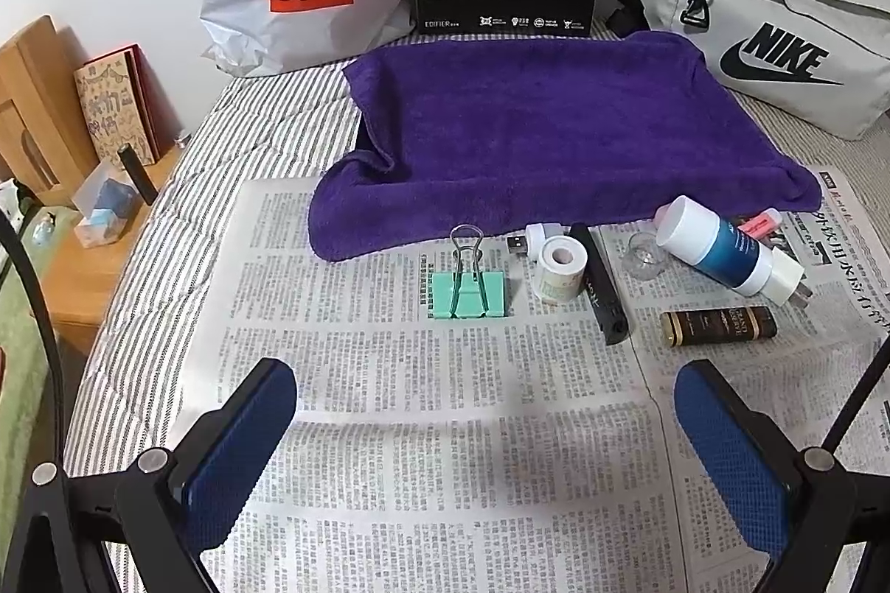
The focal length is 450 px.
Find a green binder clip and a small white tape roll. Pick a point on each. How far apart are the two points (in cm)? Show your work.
Green binder clip: pixel (470, 293), depth ≈ 25.9 cm
Small white tape roll: pixel (560, 267), depth ≈ 25.1 cm
Gap in the image plane ≈ 5.3 cm
Depth gap = 25.9 − 25.1 = 0.8 cm
Total distance = √(gap in the image plane² + depth gap²) = √(5.3² + 0.8²) = 5.4 cm
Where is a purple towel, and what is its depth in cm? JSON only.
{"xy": [553, 135], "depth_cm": 36.9}
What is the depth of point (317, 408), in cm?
21.8
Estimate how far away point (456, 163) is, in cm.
34.3
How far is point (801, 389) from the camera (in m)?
0.216
